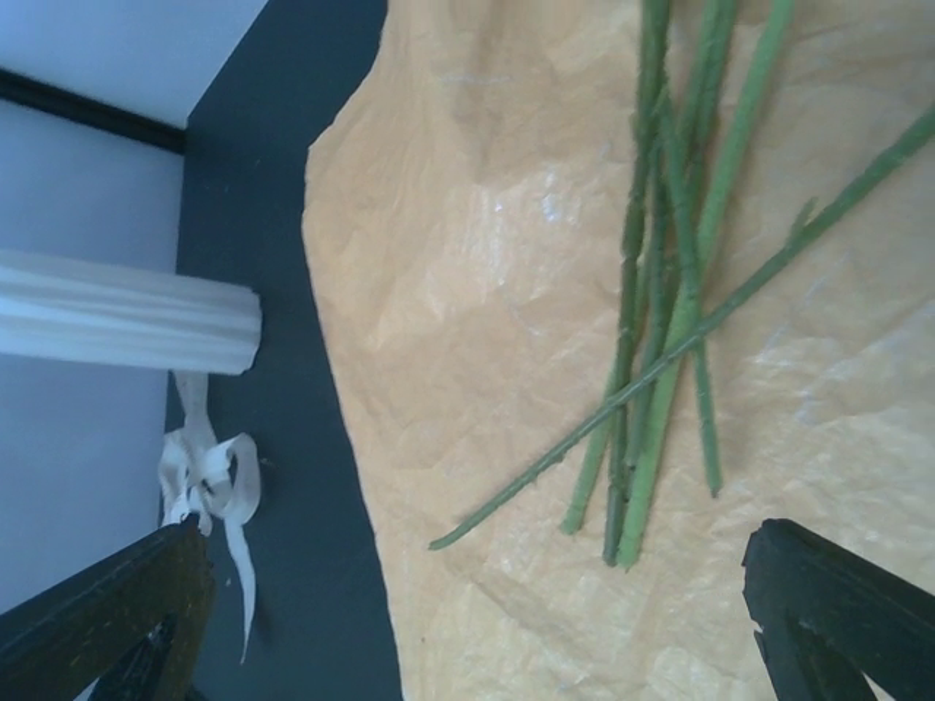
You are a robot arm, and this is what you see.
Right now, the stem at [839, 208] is 5.5 inches from the gripper tips.
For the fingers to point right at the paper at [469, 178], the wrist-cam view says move up.
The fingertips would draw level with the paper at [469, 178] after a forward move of 8.4 inches.
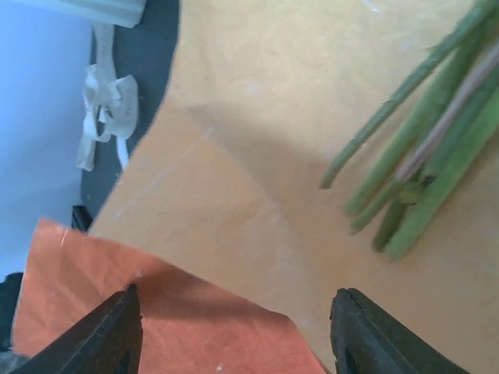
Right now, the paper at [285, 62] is 6.0 inches from the gripper tips.
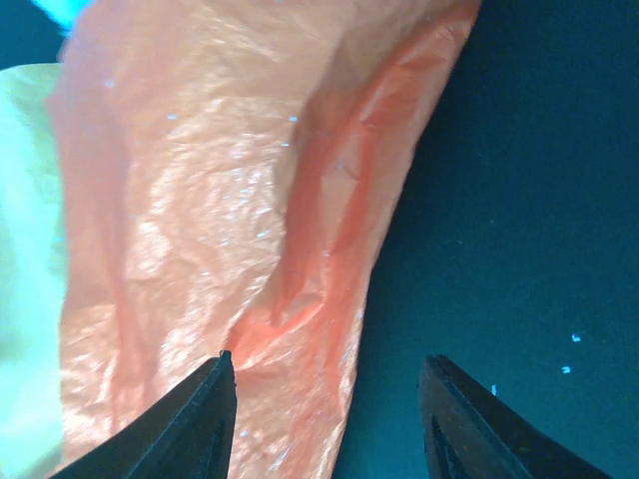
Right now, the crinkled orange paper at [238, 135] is 3.7 inches from the gripper tips.
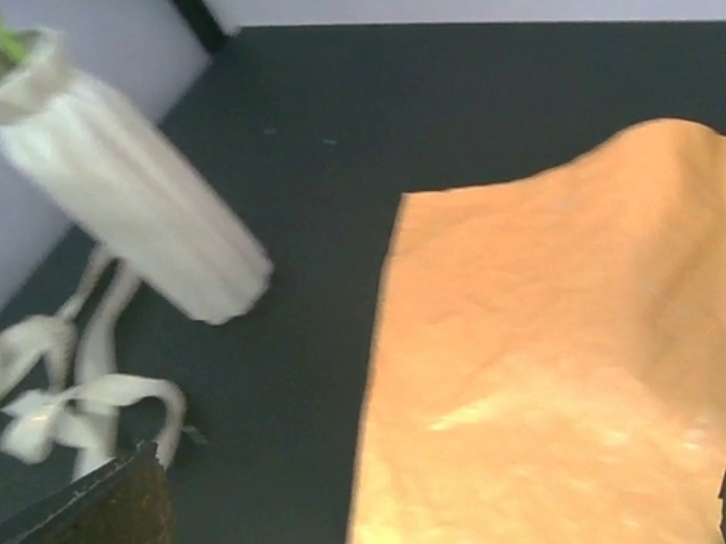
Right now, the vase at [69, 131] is 14.1 inches from the gripper tips.
